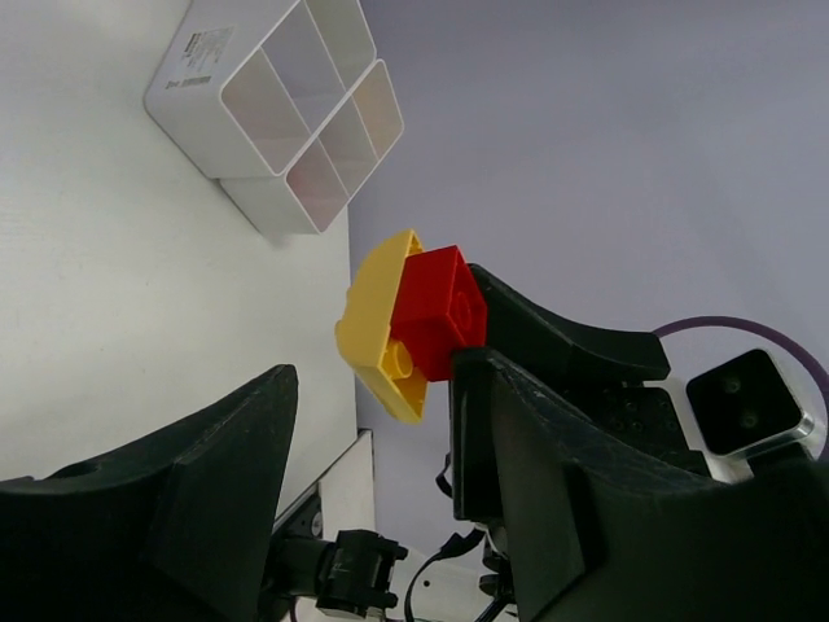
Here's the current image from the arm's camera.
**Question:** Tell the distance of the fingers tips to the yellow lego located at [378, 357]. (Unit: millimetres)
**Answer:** 7 mm

